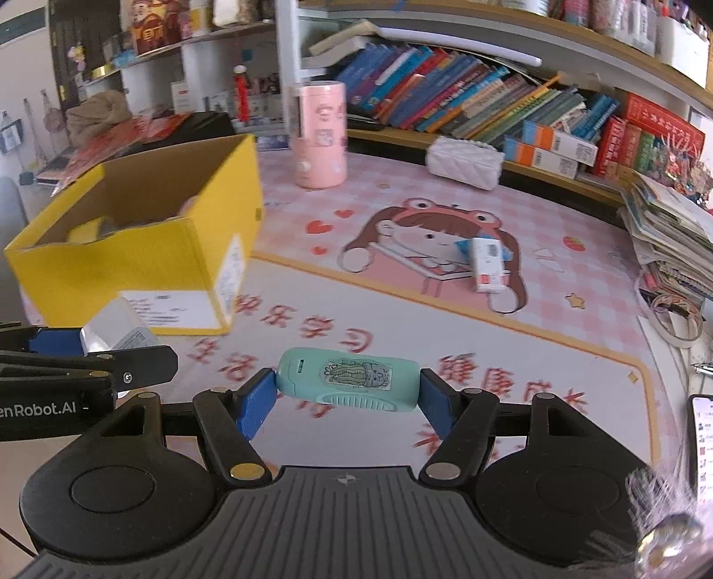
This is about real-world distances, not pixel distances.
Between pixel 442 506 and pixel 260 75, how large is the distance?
1.147m

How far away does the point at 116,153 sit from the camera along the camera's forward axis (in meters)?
0.609

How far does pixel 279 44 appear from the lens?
0.524 m

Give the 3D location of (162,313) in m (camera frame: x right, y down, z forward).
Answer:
(-0.156, 0.015, 0.256)

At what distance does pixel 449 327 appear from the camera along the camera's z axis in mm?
284

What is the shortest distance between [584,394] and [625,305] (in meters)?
0.171

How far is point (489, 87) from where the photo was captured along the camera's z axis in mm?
494

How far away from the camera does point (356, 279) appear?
0.332 meters

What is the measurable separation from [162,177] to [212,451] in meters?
0.423

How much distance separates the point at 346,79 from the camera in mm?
611

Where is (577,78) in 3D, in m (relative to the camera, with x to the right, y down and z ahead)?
(0.457, -0.426, 0.422)

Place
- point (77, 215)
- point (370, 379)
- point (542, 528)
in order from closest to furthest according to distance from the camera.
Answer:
point (542, 528) → point (370, 379) → point (77, 215)

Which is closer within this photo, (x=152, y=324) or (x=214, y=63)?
(x=152, y=324)

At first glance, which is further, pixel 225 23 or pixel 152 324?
pixel 225 23

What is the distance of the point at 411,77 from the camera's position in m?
0.536

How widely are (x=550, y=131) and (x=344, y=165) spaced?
37.2 cm

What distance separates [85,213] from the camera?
328mm
